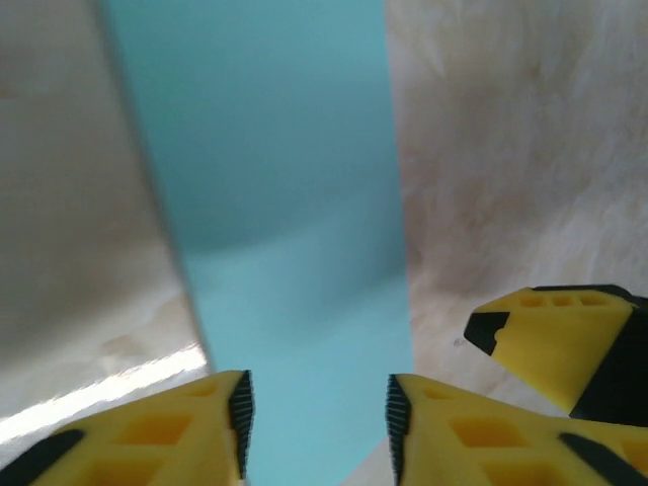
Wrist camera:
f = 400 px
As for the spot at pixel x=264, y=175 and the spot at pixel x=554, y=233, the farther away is the spot at pixel x=554, y=233.
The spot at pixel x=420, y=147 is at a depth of 0.17m.
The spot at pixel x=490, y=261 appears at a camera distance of 0.23m.
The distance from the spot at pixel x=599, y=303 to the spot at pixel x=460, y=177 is 0.08m.
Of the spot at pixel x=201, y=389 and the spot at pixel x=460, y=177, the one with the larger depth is the spot at pixel x=460, y=177.
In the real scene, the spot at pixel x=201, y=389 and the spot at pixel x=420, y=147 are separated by 0.13m, point to point.
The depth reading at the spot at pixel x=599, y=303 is 0.17m.
